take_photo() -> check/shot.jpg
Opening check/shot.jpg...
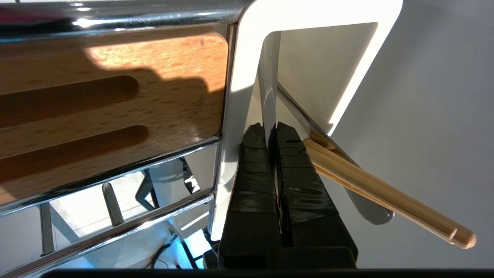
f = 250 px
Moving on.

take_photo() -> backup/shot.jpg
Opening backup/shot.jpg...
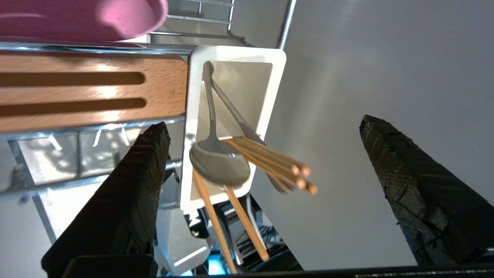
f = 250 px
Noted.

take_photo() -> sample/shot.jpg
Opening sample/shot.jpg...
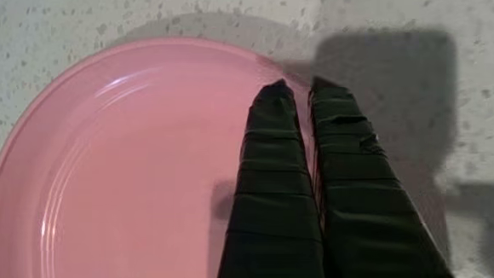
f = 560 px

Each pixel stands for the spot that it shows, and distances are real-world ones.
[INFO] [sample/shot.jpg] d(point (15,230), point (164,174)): 0.07 meters
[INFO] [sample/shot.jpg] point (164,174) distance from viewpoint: 0.23 meters
